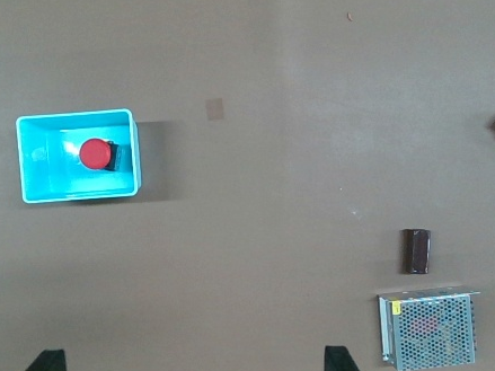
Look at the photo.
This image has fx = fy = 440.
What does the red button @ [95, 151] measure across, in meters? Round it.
It measures about 0.04 meters.
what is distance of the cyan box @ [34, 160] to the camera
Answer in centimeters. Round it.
Looks like 57 centimeters.
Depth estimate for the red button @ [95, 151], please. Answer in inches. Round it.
I'd say 21 inches.
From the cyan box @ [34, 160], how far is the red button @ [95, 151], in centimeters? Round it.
Roughly 10 centimeters.
